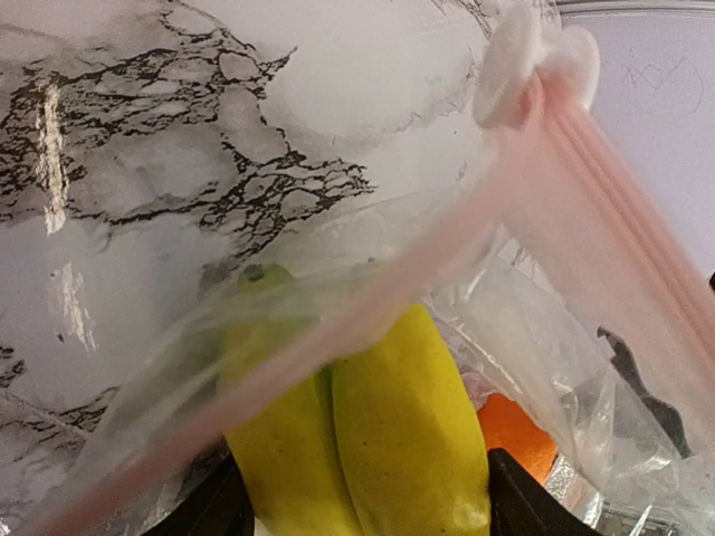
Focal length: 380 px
Q: Under 7 centimetres from the camera, the spot at <291, 66>?
A: No.
Q: How much distance separates the camera from the spot at <390, 309>? Say it as you would aloud.
A: Nine centimetres.
Q: Compute the norm of the vector from the spot at <649, 191> to the spot at <330, 408>. Say it as you would aloud.
A: Sixty-six centimetres.
Q: Estimate the true distance between the spot at <651, 45> and the spot at <97, 202>. Say it as you would aloud.
A: Seventy-six centimetres.
Q: What is the Euclidean distance between the spot at <390, 309> and the spot at <264, 210>? Say it as you would aloud.
A: Four centimetres.
